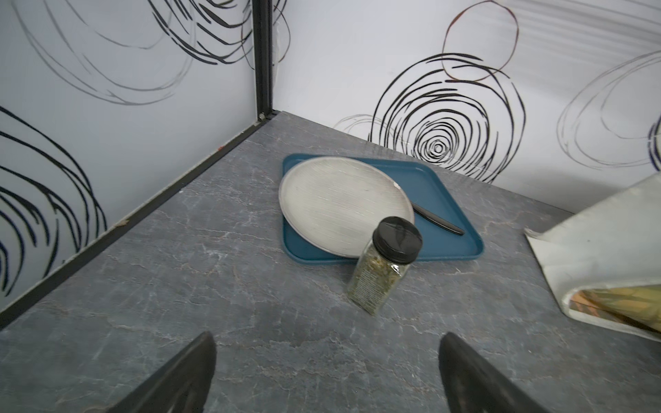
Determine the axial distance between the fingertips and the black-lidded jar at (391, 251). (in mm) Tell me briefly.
Roughly 96mm.
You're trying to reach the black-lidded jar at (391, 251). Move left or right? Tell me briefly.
Right, I think.
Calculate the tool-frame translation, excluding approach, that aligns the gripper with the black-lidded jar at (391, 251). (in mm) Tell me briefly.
Move the gripper 53mm to the right and 30mm down.
